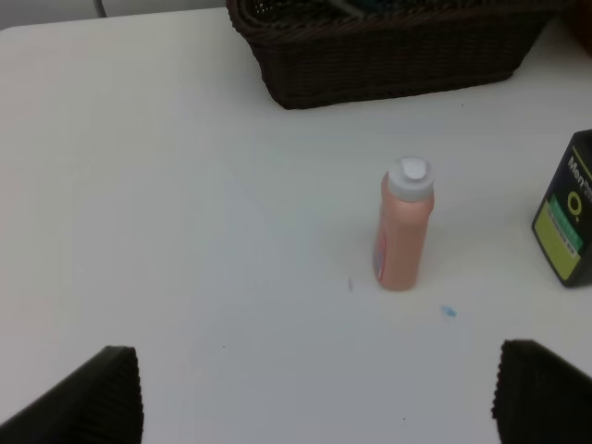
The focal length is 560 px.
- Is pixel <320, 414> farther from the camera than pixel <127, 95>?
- No
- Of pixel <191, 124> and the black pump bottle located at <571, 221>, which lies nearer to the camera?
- The black pump bottle located at <571, 221>
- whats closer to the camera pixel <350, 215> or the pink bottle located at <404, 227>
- The pink bottle located at <404, 227>
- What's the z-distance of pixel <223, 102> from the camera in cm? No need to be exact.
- 58 cm
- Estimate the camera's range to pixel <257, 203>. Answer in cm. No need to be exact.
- 49 cm
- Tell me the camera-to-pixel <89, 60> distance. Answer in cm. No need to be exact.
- 63 cm
